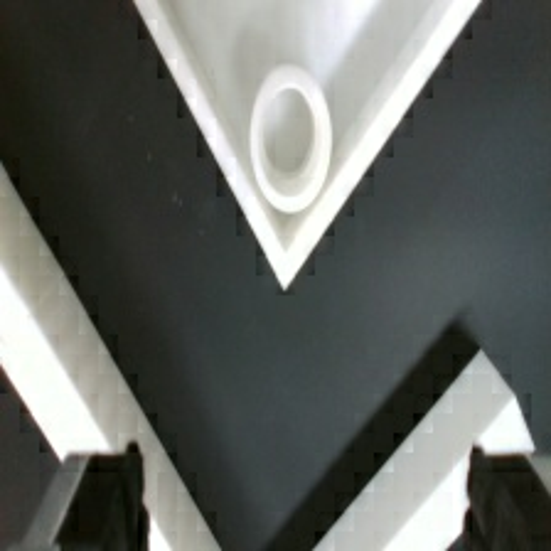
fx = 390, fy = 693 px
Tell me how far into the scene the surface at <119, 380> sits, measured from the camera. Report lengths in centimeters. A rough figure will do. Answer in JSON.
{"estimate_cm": 20}
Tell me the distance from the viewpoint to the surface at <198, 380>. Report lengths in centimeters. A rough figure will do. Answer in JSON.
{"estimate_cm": 20}
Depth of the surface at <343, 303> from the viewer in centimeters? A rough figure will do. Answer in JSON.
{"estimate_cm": 20}
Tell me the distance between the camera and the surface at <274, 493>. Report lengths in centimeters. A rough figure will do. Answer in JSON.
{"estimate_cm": 21}
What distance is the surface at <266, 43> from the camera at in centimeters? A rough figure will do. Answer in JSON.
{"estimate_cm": 17}
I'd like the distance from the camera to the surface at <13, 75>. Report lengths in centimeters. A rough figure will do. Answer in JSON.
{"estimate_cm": 17}
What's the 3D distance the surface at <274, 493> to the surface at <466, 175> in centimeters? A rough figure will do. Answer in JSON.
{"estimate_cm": 13}
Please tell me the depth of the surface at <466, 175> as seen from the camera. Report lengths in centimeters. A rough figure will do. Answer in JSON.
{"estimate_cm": 19}
